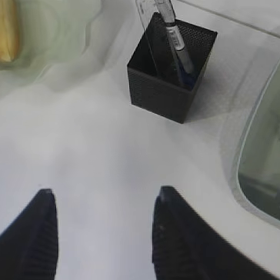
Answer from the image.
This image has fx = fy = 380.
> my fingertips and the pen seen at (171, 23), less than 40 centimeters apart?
yes
